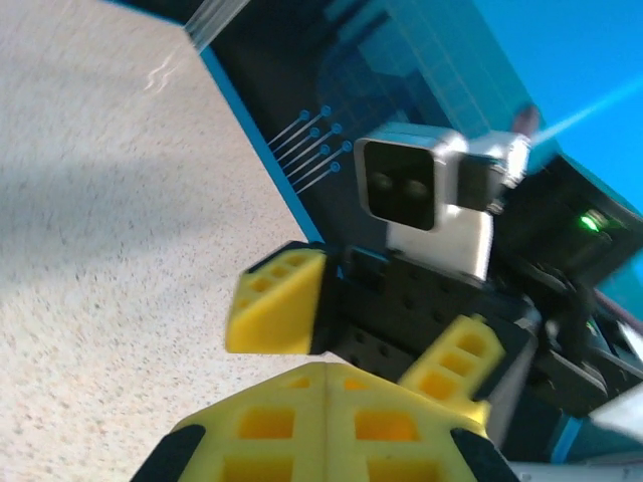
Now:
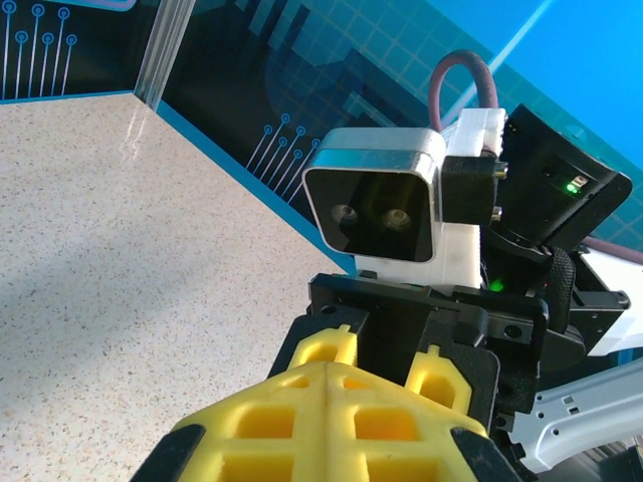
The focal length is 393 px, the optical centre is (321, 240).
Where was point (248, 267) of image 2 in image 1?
[243, 241]
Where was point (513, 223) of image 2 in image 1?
moved
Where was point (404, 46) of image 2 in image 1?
[467, 86]
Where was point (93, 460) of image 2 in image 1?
[32, 387]
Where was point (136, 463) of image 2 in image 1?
[75, 405]
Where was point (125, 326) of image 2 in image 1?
[106, 256]
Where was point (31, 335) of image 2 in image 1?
[6, 231]
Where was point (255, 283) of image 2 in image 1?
[245, 259]
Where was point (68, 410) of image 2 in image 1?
[21, 324]
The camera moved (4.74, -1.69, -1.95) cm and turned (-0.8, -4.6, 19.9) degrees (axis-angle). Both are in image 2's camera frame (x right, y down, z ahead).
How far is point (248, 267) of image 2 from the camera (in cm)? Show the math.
Match in image 1: (243, 241)
Lens distortion: small
With the camera's turn undone = (243, 241) rotated by (0.8, 4.6, -19.9) degrees = (279, 256)
Parallax in x = 279 − 248 = 31 px
Pixels from centre = 279 − 321 = -42 px
Depth = (focal length × move right − pixels from centre × move ahead) / parallax = (393 × 4.74 − (-42) × (-1.95)) / 31 = (1862.82 − 81.9) / 31 = 1780.92 / 31 = 57.4 cm
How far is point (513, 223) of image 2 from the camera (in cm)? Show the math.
Match in image 1: it moved, so can't triangulate
Estimated depth ≈ 19.2 cm
